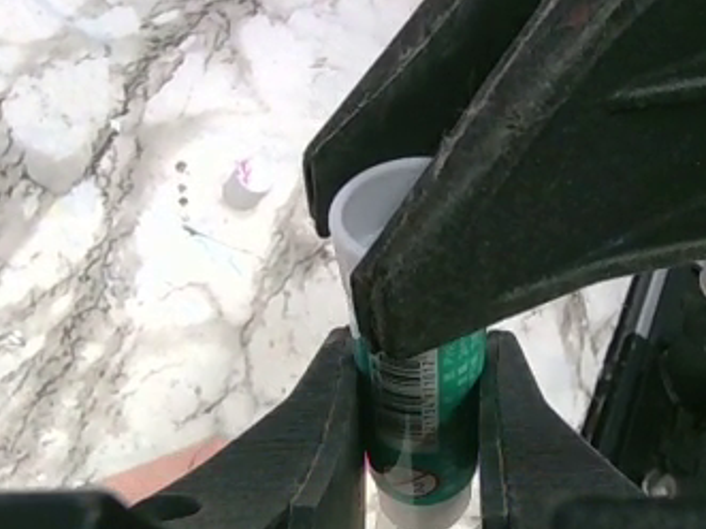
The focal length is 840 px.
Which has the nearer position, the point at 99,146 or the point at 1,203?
the point at 1,203

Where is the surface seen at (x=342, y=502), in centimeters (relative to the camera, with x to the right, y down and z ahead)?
(-0.1, 2.1, 7.6)

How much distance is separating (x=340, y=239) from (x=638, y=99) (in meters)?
0.038

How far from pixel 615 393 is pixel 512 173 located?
1.483 ft

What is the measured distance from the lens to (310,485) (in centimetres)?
8.1

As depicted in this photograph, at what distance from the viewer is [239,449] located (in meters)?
0.090

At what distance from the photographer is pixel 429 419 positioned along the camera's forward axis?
0.110m

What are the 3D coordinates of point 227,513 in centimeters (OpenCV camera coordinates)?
(-1.1, 2.1, 7.5)

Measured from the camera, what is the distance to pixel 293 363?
1.399 feet

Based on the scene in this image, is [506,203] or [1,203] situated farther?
[1,203]

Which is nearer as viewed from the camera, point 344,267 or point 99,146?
point 344,267

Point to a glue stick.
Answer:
(423,459)

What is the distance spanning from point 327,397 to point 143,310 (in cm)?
30.9

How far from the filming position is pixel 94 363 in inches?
15.11

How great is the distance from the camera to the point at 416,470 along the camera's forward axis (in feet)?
0.399

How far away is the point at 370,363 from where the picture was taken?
11.3 cm

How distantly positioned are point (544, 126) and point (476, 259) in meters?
0.018

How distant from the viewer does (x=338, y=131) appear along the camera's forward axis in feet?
0.344
